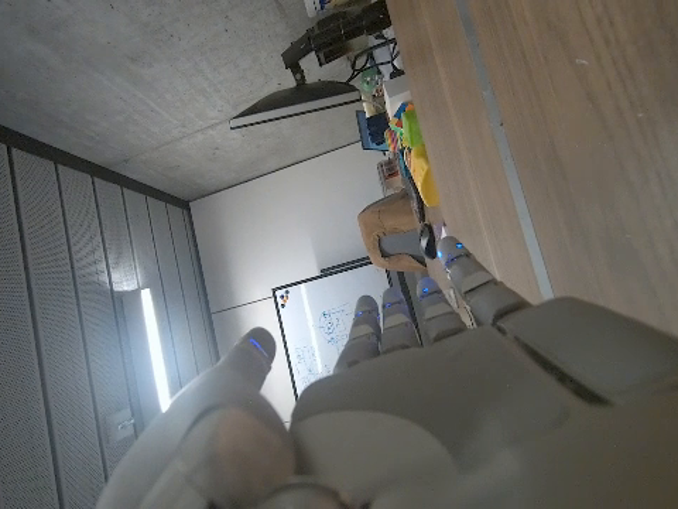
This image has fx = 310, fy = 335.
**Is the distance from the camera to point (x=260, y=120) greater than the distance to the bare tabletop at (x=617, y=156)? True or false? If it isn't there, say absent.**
True.

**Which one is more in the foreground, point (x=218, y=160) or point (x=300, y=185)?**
Point (x=218, y=160).

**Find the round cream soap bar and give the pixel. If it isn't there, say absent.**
absent

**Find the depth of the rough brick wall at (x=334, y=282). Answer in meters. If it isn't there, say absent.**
absent

